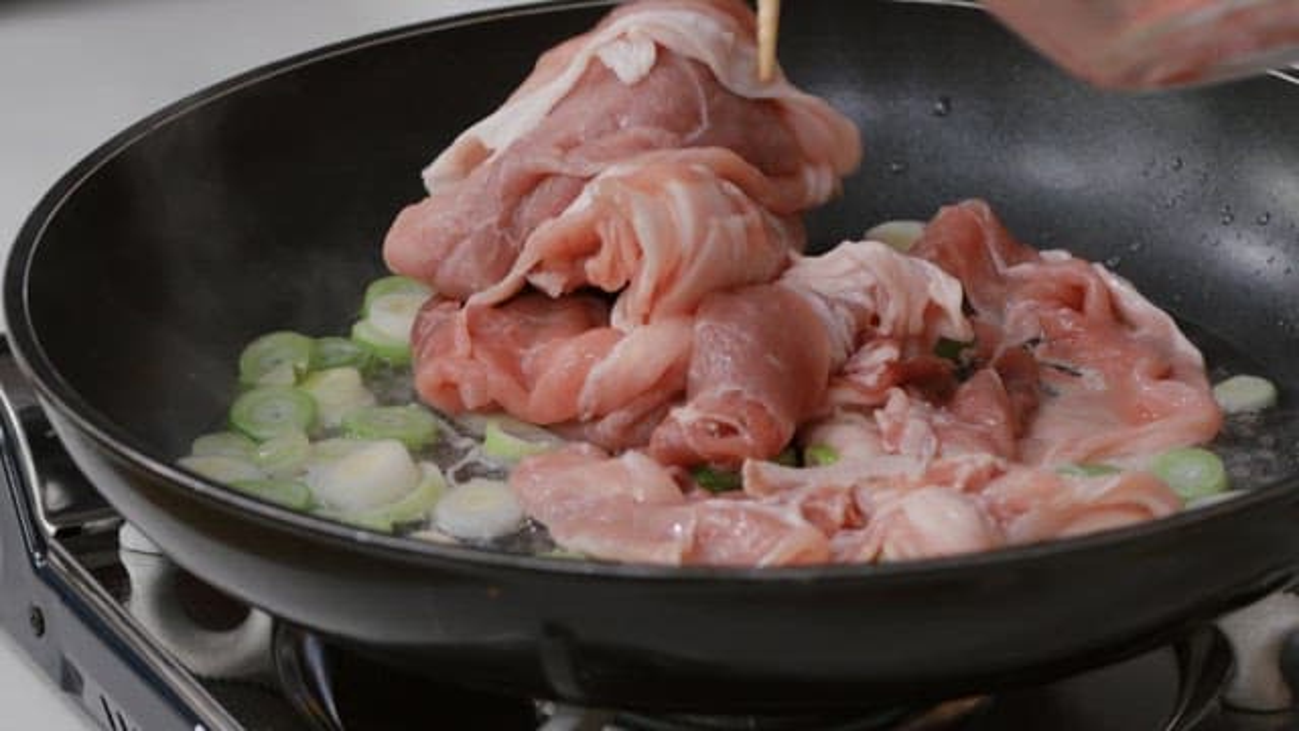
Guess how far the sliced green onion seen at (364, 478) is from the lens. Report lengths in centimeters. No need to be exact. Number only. 70
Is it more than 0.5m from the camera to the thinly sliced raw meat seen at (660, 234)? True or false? True.
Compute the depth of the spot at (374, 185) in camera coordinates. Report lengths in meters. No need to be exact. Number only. 0.79
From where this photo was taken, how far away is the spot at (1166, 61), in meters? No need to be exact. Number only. 0.57
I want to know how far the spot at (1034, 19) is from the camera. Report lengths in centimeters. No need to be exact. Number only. 59
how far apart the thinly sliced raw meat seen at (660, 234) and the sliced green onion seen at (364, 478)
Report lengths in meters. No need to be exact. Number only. 0.08
